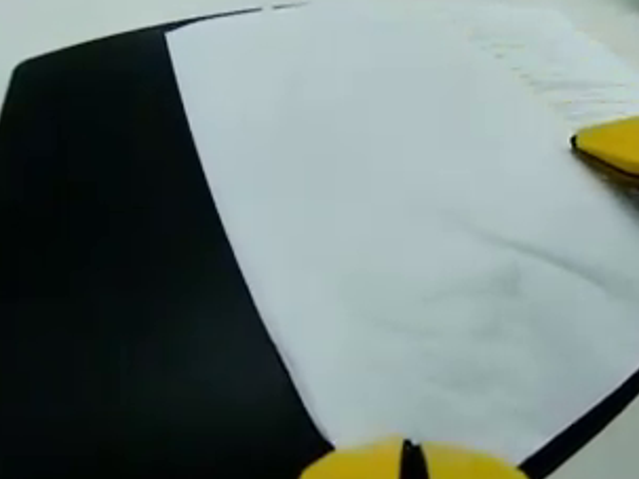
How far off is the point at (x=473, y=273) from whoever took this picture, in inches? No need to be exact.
6
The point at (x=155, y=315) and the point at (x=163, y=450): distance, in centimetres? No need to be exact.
5
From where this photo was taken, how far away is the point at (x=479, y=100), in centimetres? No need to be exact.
23
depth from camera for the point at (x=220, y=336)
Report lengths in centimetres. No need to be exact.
14
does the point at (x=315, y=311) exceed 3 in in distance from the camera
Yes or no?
yes
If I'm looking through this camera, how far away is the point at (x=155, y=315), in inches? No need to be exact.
6
